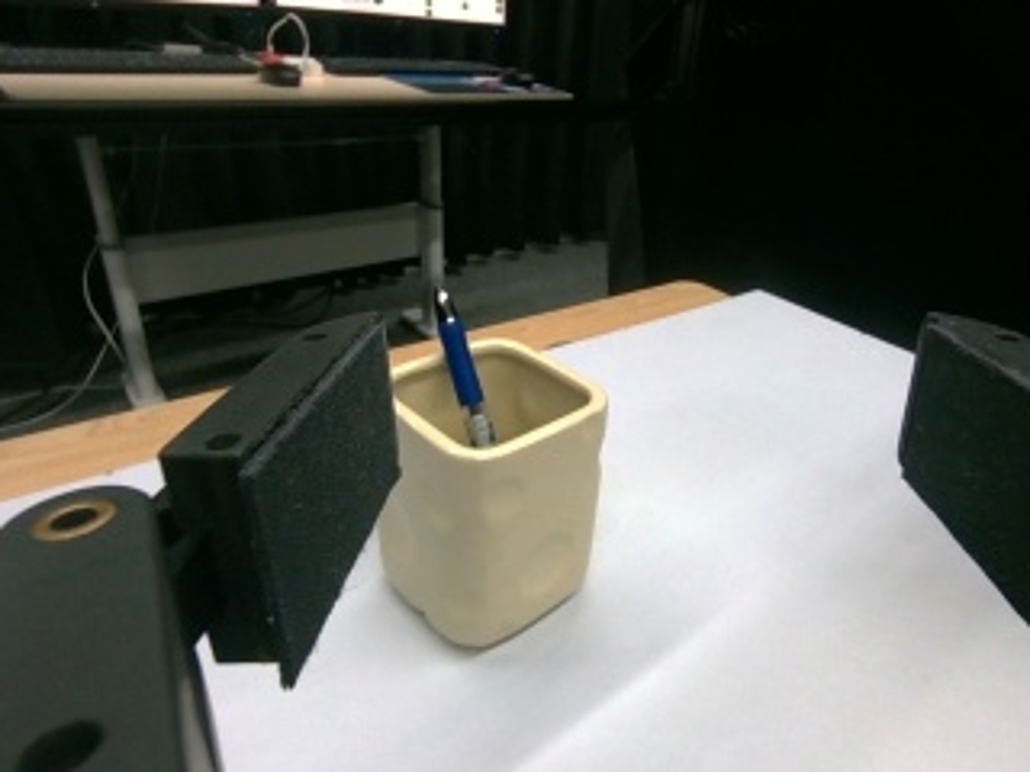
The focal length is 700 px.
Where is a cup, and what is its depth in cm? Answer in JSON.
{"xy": [490, 509], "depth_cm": 26.4}
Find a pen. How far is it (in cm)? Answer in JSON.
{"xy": [471, 394], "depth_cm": 31.2}
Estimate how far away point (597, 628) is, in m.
0.33
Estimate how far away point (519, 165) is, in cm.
258.2
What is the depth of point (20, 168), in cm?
138.4
